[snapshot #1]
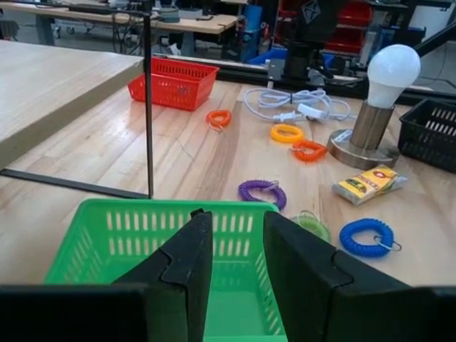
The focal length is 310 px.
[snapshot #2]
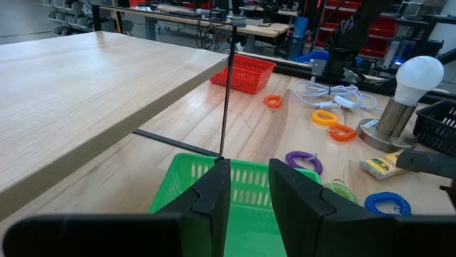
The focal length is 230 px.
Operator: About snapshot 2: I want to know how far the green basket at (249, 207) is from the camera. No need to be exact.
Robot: Close to 27 cm.
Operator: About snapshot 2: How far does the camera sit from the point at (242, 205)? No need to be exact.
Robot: Roughly 27 cm.
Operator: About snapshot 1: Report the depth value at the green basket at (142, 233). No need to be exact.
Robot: Roughly 25 cm.
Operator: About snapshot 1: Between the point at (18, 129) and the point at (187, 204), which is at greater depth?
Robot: The point at (187, 204) is further.
